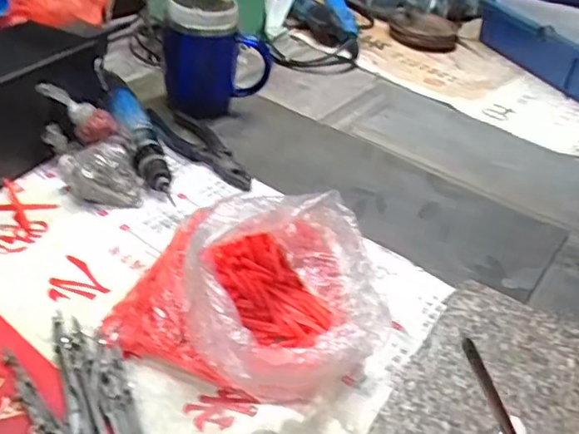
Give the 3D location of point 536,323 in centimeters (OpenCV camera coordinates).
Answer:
(18.9, 8.1, 44.3)

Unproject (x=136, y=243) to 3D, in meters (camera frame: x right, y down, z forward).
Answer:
(-0.132, 0.023, 0.502)

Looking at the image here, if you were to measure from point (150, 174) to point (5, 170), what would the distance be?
13.1cm

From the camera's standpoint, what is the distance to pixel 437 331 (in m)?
0.427

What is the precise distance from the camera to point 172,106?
0.681 meters

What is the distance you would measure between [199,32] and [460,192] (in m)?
0.326

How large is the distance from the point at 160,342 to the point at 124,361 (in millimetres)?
29

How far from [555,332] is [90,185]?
15.94 inches

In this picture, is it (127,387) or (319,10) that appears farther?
(319,10)

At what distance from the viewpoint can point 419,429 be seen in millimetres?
361

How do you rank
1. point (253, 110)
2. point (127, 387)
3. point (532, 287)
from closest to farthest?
point (127, 387) < point (532, 287) < point (253, 110)

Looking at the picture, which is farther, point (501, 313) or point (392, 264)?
point (392, 264)

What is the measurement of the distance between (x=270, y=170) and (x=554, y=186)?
32.0cm

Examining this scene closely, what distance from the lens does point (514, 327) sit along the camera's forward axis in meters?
0.437

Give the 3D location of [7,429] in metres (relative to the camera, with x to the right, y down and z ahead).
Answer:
(-0.174, 0.131, 0.359)

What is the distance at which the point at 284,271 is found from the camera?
454mm

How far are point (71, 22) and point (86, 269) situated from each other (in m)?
0.484

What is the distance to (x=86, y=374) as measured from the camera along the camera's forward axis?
1.253ft

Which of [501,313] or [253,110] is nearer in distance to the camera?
[501,313]

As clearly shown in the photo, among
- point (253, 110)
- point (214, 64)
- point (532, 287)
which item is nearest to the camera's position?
point (532, 287)

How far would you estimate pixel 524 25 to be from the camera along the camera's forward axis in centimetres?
90.6

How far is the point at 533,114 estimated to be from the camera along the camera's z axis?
0.794 meters

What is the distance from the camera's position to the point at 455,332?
1.408 ft
